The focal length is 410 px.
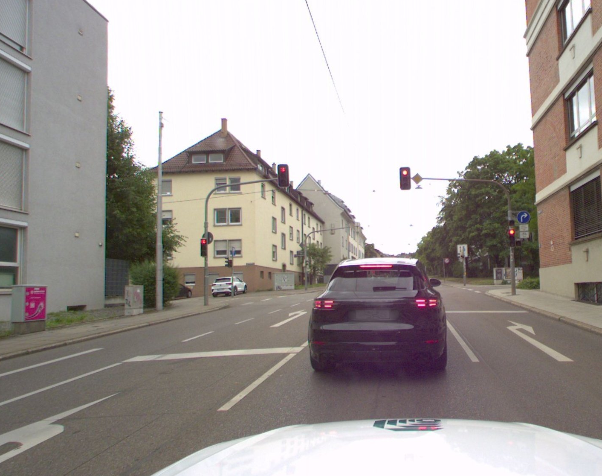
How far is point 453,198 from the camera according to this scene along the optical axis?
42.5 metres

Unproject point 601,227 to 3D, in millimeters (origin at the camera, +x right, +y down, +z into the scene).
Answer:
(9922, -414, 11847)

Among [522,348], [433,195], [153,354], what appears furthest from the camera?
[433,195]

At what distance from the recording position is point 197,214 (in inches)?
1630

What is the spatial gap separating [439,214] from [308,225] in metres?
19.1

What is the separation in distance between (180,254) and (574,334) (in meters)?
37.2

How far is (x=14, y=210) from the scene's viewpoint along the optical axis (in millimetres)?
16927

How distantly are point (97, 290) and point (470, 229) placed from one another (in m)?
32.1

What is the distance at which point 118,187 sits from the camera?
72.2ft

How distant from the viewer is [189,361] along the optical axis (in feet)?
25.4

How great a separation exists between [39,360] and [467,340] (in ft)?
28.0

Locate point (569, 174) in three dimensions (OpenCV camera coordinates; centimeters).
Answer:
(1020, -245, 1401)

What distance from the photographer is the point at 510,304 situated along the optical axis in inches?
573

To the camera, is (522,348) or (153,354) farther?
(153,354)

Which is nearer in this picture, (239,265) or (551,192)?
(551,192)

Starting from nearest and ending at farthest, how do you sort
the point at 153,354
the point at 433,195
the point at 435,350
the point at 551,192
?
the point at 435,350, the point at 153,354, the point at 551,192, the point at 433,195

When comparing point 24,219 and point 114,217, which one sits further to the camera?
point 114,217

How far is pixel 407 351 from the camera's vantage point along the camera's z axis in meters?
5.10

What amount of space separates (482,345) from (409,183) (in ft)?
41.6

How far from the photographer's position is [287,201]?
165 ft

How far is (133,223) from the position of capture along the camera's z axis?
72.2ft

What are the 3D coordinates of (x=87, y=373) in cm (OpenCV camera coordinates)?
(-331, 220, 767)

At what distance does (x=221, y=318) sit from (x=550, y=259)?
1371 cm
